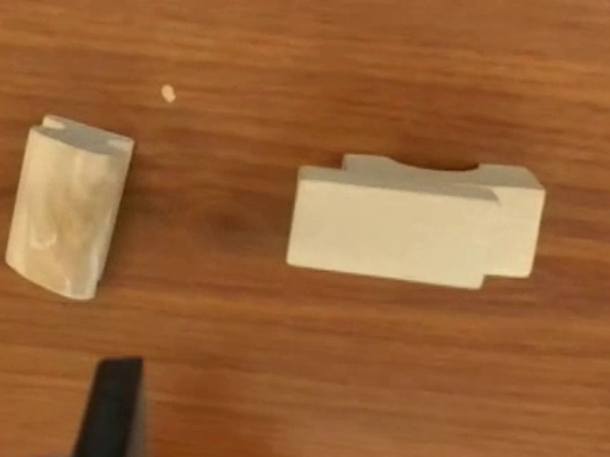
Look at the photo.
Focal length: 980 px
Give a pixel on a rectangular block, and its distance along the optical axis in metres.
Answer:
(392,227), 0.300 m
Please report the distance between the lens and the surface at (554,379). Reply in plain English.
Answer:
It's about 0.366 m away.
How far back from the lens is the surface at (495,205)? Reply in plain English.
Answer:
0.296 m from the camera.
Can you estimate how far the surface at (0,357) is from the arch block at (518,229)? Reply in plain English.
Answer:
approx 0.197 m
